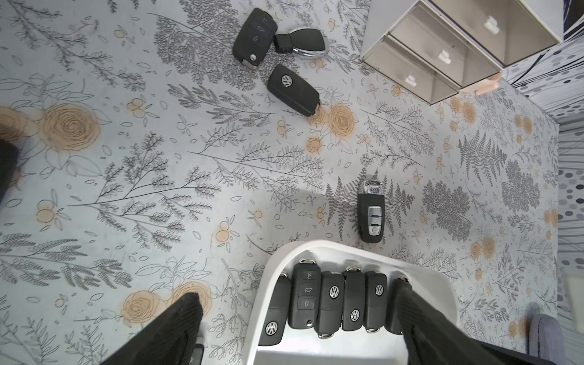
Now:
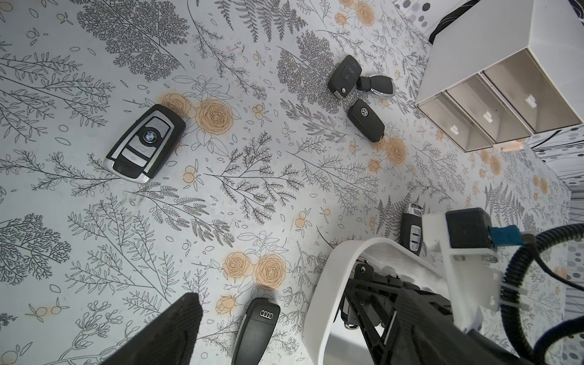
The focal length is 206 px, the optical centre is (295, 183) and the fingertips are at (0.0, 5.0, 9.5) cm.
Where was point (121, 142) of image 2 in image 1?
out of view
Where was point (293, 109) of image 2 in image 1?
[188, 95]
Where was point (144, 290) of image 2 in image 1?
out of view
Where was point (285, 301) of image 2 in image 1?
[217, 331]
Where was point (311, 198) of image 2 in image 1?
[234, 202]
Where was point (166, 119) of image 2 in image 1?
out of view
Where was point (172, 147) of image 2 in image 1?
[8, 181]
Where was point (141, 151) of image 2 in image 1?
out of view
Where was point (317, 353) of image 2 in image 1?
out of view
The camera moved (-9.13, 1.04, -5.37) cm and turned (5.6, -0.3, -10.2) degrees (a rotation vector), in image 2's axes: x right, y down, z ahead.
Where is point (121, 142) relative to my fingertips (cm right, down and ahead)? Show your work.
Match in image 1: out of view, so can't triangulate
Estimated depth ≈ 18.9 cm
Right of the camera ≈ -16.0 cm
Down from the camera ≈ -3.6 cm
Offset = (right, down, depth) − fingertips = (-16.0, -3.6, 18.9) − (0.0, 5.0, 9.5) = (-16.0, -8.6, 9.4) cm
Between the fingers? no
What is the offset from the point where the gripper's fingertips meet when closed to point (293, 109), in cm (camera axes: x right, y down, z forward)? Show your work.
Match in image 1: (188, 95)
Lens distortion: small
With the camera's turn undone = (188, 95) rotated by (-5.6, 0.3, 10.2) degrees = (208, 102)
Parallax in x = 208 − 293 = -85 px
Pixels from centre = 208 − 295 = -87 px
Depth = (focal length × move right − pixels from centre × move ahead) ÷ parallax = (206 × (-9.13) − (-87) × (-5.37)) ÷ (-85) = (-1880.78 − 467.19) ÷ (-85) = -2347.97 ÷ (-85) = 27.6 cm
Right of the camera ≈ -0.3 cm
Down from the camera ≈ -9.4 cm
Offset = (right, down, depth) − fingertips = (-0.3, -9.4, 27.6) − (0.0, 5.0, 9.5) = (-0.3, -14.4, 18.1) cm
Between the fingers? no
